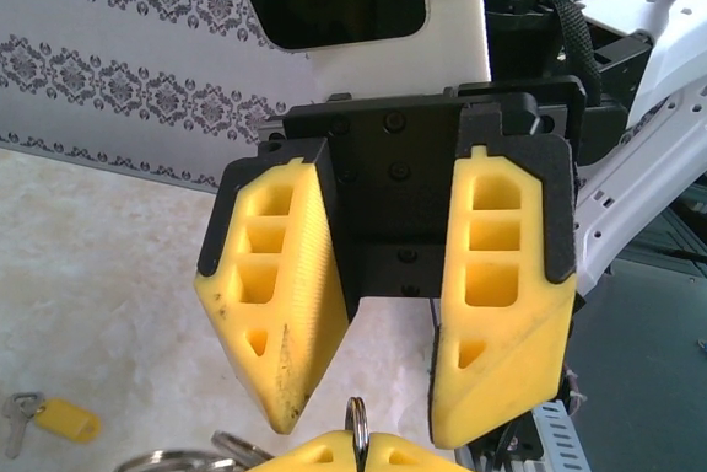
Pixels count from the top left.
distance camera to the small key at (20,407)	35 centimeters
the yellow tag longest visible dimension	5 centimeters
